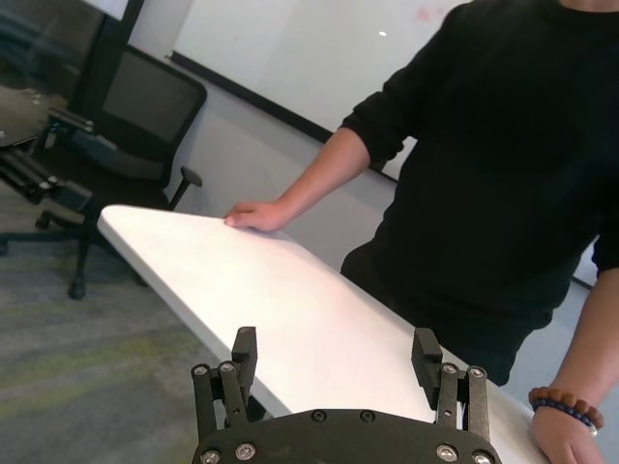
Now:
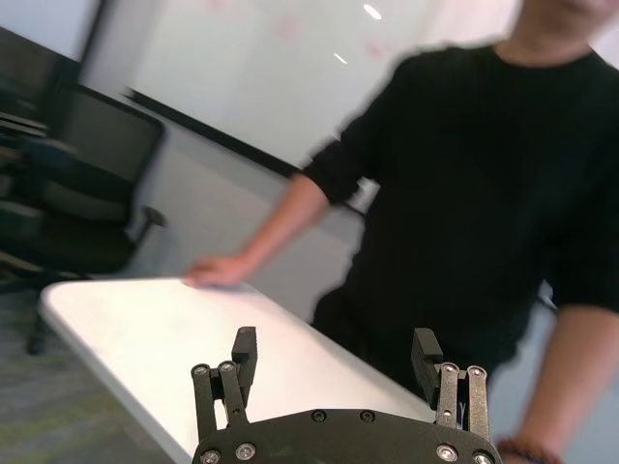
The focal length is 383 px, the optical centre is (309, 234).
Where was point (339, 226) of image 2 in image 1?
[374, 196]
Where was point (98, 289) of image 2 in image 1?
[148, 215]
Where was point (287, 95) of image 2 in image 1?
[330, 60]
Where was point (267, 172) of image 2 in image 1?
[304, 138]
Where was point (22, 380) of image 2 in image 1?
[64, 320]
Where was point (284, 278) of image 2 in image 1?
[315, 245]
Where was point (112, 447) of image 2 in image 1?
[143, 388]
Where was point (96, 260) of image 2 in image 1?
hidden
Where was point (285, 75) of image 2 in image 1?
[329, 40]
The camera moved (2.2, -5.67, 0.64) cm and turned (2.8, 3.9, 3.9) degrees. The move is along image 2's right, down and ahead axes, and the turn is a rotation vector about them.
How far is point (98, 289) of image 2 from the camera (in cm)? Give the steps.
Match in image 1: (148, 215)
Lens distortion: small
With the camera's turn undone = (148, 215) rotated by (-2.8, -3.9, -3.9) degrees = (116, 246)
Shift in y = 246 - 289 = -43 px
Pixels from centre = 246 - 234 = 12 px
Depth = (focal length * move down - pixels from centre * move ahead) / shift = (383 * (-5.67) - 12 * 0.64) / (-43) = (-2171.61 - 7.68) / (-43) = -2179.29 / (-43) = 50.7 cm
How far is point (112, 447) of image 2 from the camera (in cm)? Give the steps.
Match in image 1: (143, 388)
Lens distortion: small
With the camera's turn undone = (143, 388) rotated by (-2.8, -3.9, -3.9) degrees = (119, 428)
Shift in y = 428 - 447 = -19 px
Pixels from centre = 428 - 234 = 194 px
Depth = (focal length * move down - pixels from centre * move ahead) / shift = (383 * (-5.67) - 194 * 0.64) / (-19) = (-2171.61 - 124.16) / (-19) = -2295.77 / (-19) = 120.8 cm
